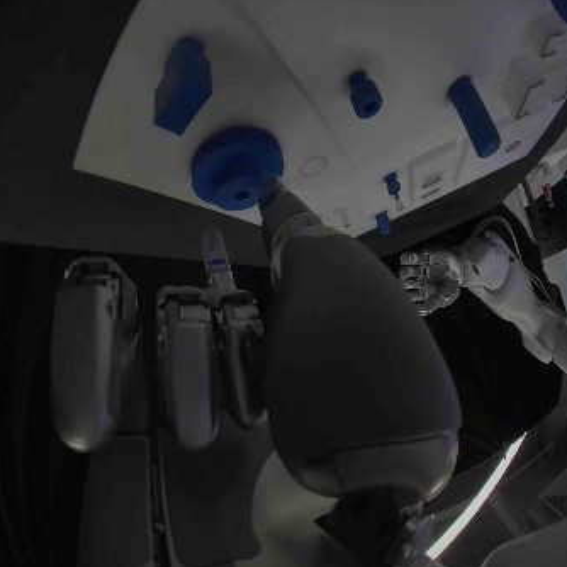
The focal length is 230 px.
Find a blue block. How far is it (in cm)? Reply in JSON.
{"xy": [182, 84], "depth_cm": 6.5}
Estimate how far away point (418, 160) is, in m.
0.20
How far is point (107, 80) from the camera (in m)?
0.07
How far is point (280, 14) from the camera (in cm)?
6.3
